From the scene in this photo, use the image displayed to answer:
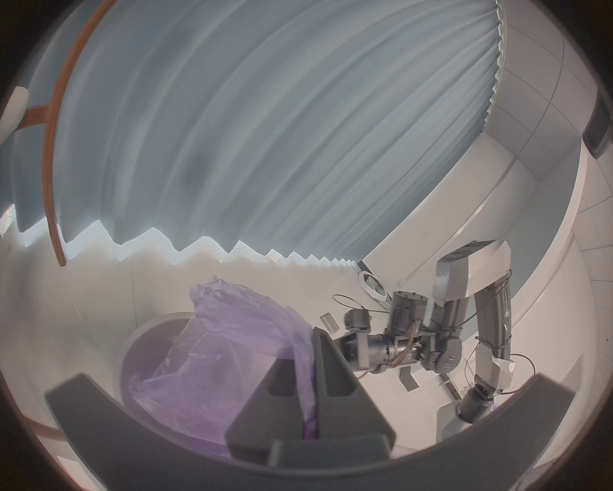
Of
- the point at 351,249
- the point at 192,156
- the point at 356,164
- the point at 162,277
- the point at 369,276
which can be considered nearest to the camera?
the point at 192,156

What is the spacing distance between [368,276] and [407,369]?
999 mm

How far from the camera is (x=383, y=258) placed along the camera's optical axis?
1.840 metres

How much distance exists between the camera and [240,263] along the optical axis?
71.2cm

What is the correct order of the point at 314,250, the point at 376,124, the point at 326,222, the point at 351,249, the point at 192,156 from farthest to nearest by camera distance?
the point at 351,249, the point at 314,250, the point at 326,222, the point at 376,124, the point at 192,156

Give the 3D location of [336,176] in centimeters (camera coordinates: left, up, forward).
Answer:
(-12.4, 28.4, 64.0)

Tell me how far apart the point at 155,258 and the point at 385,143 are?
1.047 m

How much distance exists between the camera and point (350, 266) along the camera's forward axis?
5.729 feet

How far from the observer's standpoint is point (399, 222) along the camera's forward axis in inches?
66.43

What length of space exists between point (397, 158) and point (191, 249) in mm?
1114

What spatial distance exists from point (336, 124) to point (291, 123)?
14.1cm

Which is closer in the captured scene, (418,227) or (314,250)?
(314,250)

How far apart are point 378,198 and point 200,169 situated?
39.56 inches

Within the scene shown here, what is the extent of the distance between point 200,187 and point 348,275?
139.8 cm

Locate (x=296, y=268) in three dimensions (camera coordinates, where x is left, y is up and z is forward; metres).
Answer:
(0.061, -0.139, 1.008)

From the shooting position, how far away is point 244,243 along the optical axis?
0.762 m

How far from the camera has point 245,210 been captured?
56.4 cm

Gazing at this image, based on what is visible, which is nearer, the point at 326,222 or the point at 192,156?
the point at 192,156

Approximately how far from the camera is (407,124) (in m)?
0.614

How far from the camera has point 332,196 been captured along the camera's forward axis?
31.01 inches

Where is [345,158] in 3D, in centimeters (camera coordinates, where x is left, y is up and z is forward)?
(-15.7, 34.6, 60.1)

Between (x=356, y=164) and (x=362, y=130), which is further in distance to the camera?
(x=356, y=164)

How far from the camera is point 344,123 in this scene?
521mm
